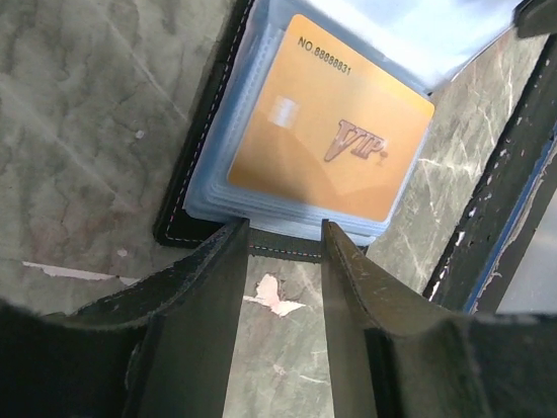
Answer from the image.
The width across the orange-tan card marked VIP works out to 53 mm.
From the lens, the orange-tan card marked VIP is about 148 mm away.
